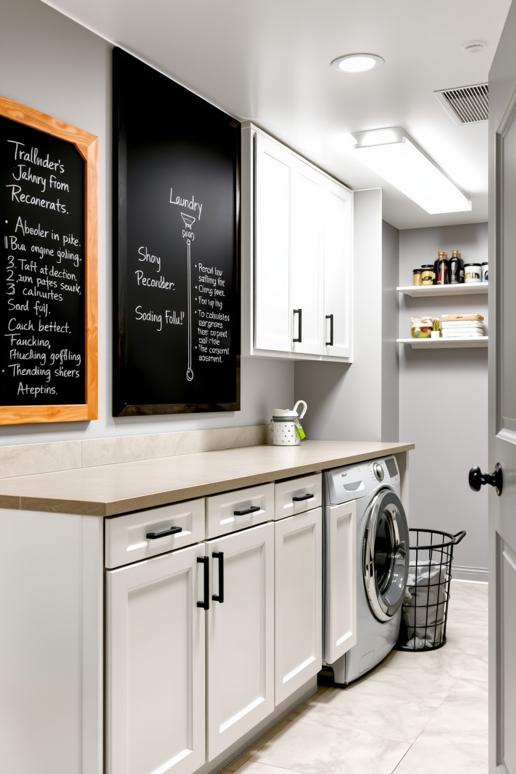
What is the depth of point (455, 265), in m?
4.64
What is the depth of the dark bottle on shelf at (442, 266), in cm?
468.0
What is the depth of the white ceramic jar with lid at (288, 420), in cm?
355.5
